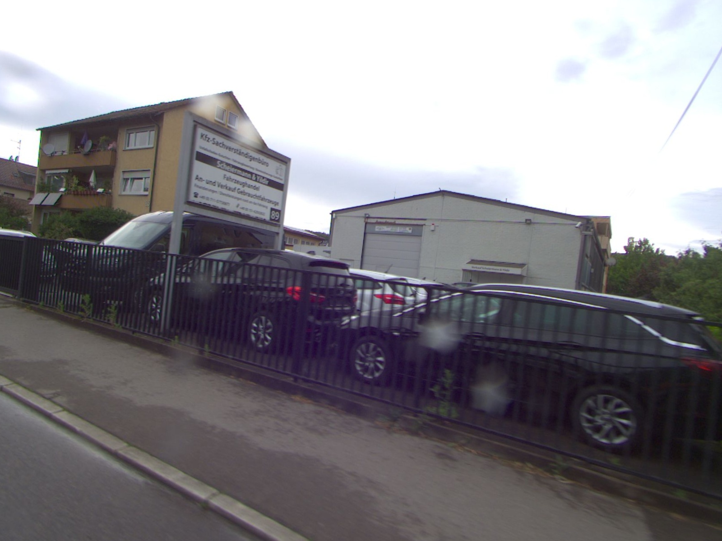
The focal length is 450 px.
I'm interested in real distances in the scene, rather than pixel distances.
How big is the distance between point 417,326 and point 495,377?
3.39ft

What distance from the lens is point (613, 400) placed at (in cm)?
442

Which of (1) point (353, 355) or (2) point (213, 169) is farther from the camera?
(2) point (213, 169)

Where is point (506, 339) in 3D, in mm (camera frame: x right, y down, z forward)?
(1533, 710, 4790)

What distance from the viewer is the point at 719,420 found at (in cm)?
333

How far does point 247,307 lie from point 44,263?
5348 mm

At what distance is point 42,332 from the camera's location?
673 cm

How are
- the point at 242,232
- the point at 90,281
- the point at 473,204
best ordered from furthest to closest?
the point at 473,204 → the point at 242,232 → the point at 90,281

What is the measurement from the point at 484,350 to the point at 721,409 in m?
1.72

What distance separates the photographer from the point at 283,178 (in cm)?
949

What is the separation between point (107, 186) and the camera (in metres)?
28.2

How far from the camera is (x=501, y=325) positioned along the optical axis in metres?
4.99

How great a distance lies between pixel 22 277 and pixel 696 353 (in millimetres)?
10687

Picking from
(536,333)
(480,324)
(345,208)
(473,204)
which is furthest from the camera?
(345,208)

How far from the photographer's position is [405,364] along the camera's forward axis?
17.9 ft

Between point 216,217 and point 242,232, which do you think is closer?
point 216,217

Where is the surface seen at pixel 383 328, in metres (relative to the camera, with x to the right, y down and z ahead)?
(0.24, 0.60, 4.76)

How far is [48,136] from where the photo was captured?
1298 inches

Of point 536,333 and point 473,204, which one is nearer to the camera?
point 536,333

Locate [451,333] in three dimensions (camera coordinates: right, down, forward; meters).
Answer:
(0.97, 0.65, 4.81)

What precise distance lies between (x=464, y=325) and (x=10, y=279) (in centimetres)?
1024

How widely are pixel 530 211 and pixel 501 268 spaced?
354 centimetres

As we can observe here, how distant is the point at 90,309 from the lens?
7.34 metres
